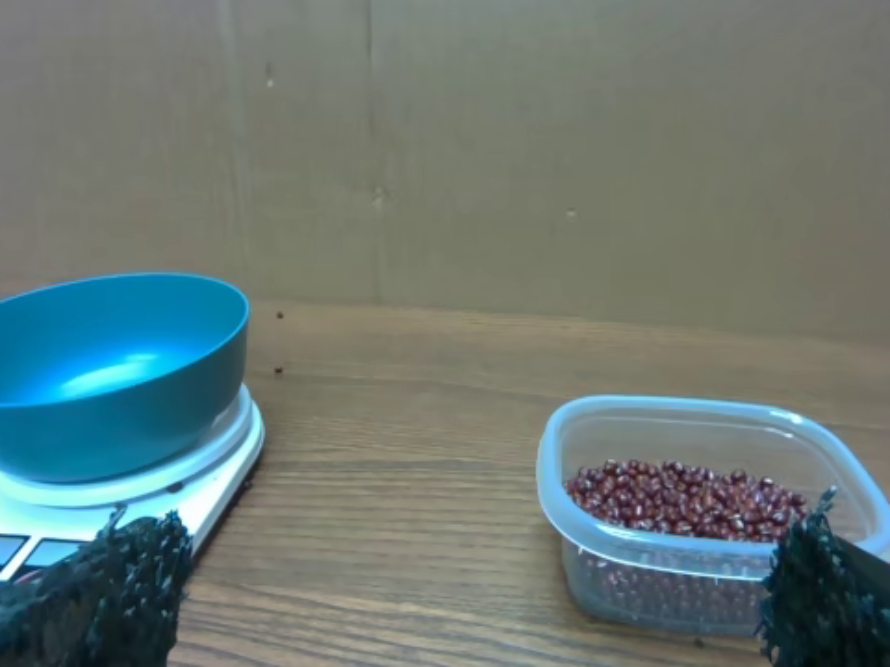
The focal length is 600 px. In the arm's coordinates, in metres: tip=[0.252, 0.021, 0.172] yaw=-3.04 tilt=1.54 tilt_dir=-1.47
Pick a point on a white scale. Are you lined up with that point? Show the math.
White scale: pixel (2, 525)
Spot straight below the gripper: below the picture
Offset right in the picture: about -0.247 m
Offset up in the picture: about 0.162 m
Picture right, in the arm's axes = (cos(yaw), sin(yaw)) = (cos(-3.04), sin(-3.04)) = (-0.995, -0.101)
Picture up, in the arm's axes = (-sin(yaw), cos(yaw)) = (0.101, -0.995)
Move = offset right * picture right + offset up * picture up = -0.247 * (-0.995, -0.101) + 0.162 * (0.101, -0.995) = (0.262, -0.136) m
Goal = tip + move = (0.252, 0.021) + (0.262, -0.136) = (0.514, -0.115) m
Distance to move = sqrt(0.262^2 + (-0.136)^2) = 0.295 m
Lined up (within 0.02 m)? 0.295 >= 0.02, so no
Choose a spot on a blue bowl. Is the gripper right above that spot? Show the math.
Blue bowl: pixel (97, 415)
Spot straight below the gripper: below the picture
Offset right in the picture: about -0.183 m
Offset up in the picture: about 0.166 m
Picture right, in the arm's axes = (cos(yaw), sin(yaw)) = (cos(-3.04), sin(-3.04)) = (-0.995, -0.101)
Picture up, in the arm's axes = (-sin(yaw), cos(yaw)) = (0.101, -0.995)
Move = offset right * picture right + offset up * picture up = -0.183 * (-0.995, -0.101) + 0.166 * (0.101, -0.995) = (0.199, -0.147) m
Goal = tip + move = (0.252, 0.021) + (0.199, -0.147) = (0.451, -0.126) m
Distance to move = sqrt(0.199^2 + (-0.147)^2) = 0.247 m
Lined up (within 0.02 m)? 0.247 >= 0.02, so no
